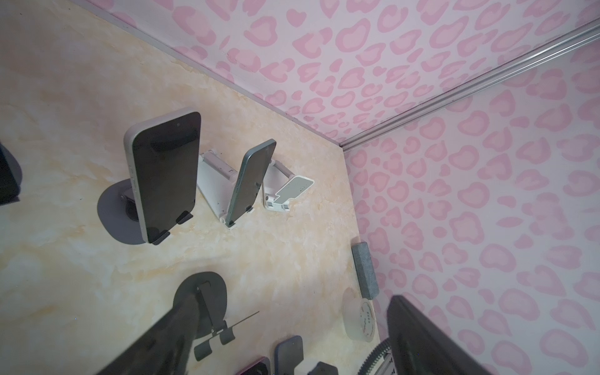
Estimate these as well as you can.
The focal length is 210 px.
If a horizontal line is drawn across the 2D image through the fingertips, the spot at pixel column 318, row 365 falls below it.
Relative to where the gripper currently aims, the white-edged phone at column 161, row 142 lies 11.0 centimeters to the left and 4.0 centimeters up.
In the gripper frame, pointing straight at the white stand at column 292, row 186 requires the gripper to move down.
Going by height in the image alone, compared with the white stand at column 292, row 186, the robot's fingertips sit lower.
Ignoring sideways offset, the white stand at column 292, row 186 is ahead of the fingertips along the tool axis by 32.5 centimeters.
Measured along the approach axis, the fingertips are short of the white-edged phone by 11.0 centimeters.
